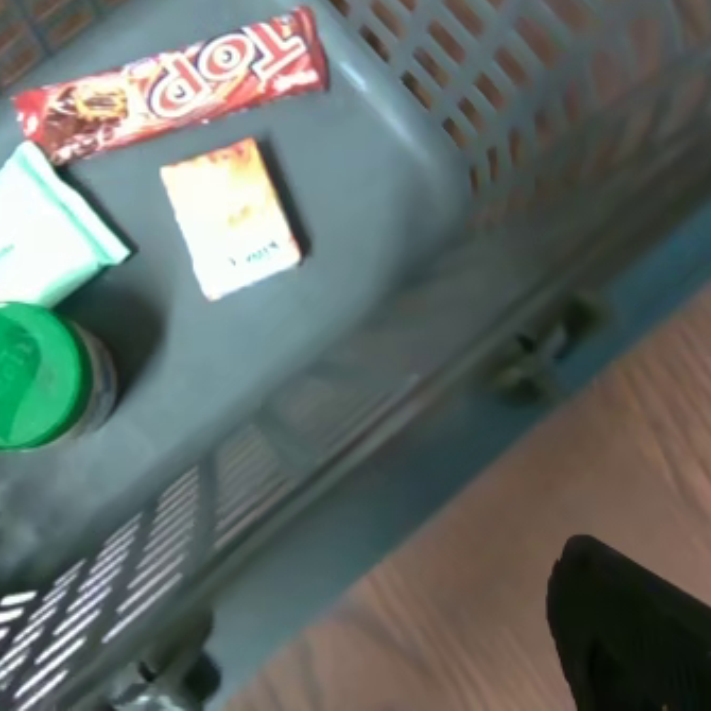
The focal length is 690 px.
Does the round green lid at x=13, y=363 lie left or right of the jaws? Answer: Left
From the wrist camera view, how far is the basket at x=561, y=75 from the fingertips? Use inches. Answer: 11.1 in
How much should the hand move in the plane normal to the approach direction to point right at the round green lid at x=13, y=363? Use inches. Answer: 4.2 in left / 2.9 in down
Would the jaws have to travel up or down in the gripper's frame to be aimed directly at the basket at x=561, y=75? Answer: Up
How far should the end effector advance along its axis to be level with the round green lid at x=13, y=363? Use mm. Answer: 192 mm
